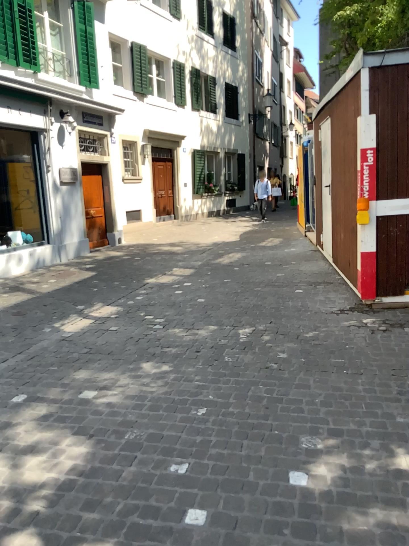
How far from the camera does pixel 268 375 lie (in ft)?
10.6

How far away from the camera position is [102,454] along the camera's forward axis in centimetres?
241

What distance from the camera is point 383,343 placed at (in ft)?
12.0

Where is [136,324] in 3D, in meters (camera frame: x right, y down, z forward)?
(-0.71, 0.54, 4.64)

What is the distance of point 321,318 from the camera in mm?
4445

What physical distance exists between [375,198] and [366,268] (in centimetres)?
71

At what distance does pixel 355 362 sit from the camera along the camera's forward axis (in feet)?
10.9

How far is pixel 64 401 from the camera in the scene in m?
3.06

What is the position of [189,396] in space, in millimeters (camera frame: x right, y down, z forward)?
(-104, 827, 2996)

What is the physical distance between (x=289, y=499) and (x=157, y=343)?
2253mm

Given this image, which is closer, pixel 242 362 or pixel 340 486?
pixel 340 486

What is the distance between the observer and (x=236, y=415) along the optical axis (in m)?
2.71

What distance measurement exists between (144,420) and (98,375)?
846 millimetres

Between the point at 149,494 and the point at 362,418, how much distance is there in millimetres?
1269

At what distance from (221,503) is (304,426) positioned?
2.47ft

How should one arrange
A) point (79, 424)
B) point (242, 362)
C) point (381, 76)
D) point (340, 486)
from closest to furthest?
point (340, 486) → point (79, 424) → point (242, 362) → point (381, 76)

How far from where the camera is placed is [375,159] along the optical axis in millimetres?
4359

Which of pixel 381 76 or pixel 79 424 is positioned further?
pixel 381 76

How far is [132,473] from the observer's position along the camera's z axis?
224 centimetres

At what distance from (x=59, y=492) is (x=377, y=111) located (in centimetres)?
406

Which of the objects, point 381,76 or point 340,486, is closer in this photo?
point 340,486

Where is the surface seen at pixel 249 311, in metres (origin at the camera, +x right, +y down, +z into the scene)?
(0.47, 0.43, 4.84)

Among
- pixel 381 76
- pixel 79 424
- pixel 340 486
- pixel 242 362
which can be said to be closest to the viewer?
pixel 340 486
